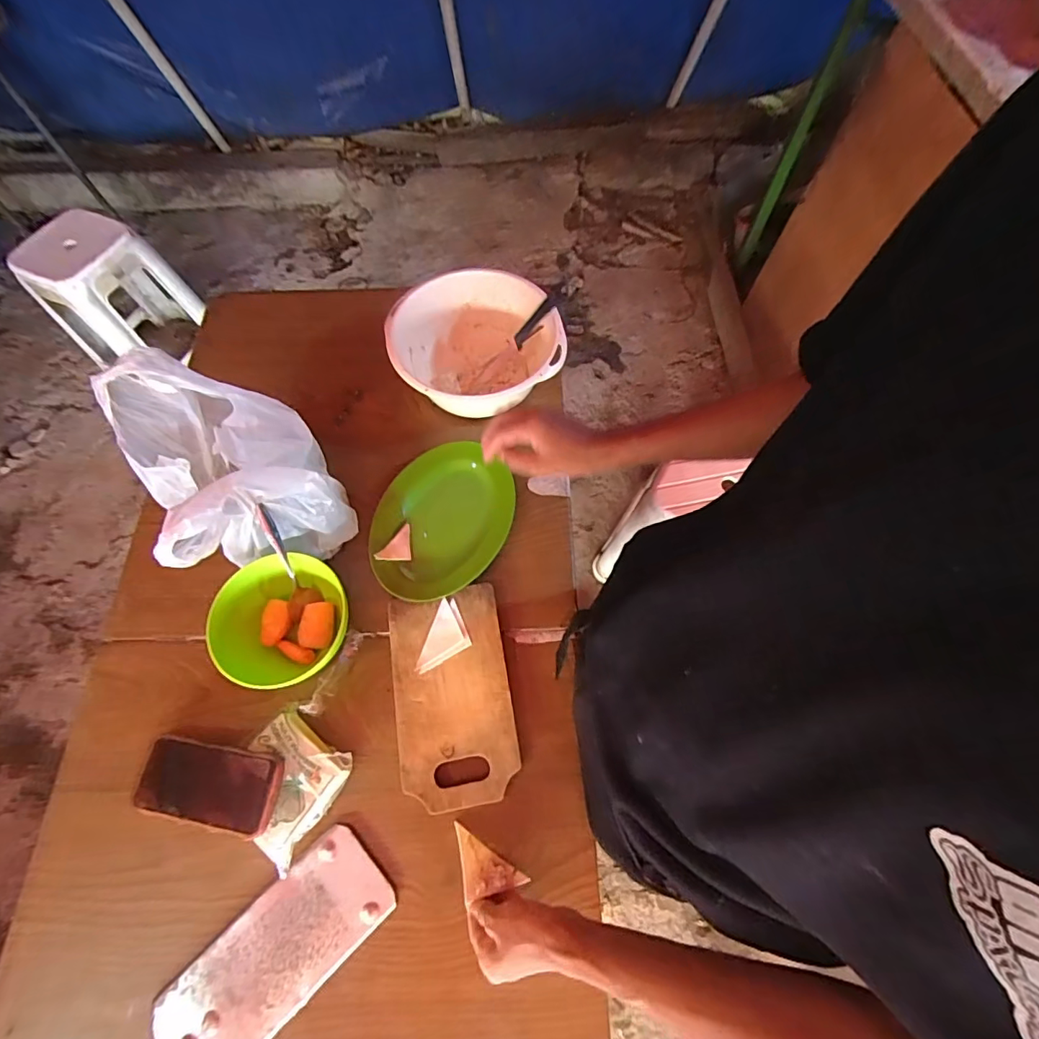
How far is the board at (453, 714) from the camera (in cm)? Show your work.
Opposite edges: (433, 602), (468, 809)
Real size across the view ≈ 25.1 cm
Size in the image = √((468 - 433)² + (809 - 602)²) = 210 px
Focal length ≈ 510 px
Distance from the camera = focal length · real size / size in the image = 510 · 25.1 / 210 = 61.0 cm
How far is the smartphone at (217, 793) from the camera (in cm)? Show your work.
Opposite edges: (144, 765), (276, 799)
Real size across the view ≈ 14.7 cm
Size in the image = √((276 - 144)² + (799 - 765)²) = 136 px
Distance from the camera = focal length · real size / size in the image = 510 · 14.7 / 136 = 55.1 cm
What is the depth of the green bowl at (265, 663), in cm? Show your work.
Opposite edges: (205, 622), (348, 621)
Real size across the view ≈ 17.1 cm
Size in the image = √((348 - 205)² + (622 - 621)²) = 143 px
Distance from the camera = focal length · real size / size in the image = 510 · 17.1 / 143 = 61.0 cm
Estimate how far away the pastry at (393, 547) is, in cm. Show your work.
Opposite edges: (404, 523), (404, 562)
Real size across the view ≈ 5.2 cm
Size in the image = 562 - 523 = 39 px
Distance from the camera = focal length · real size / size in the image = 510 · 5.2 / 39 = 68.0 cm
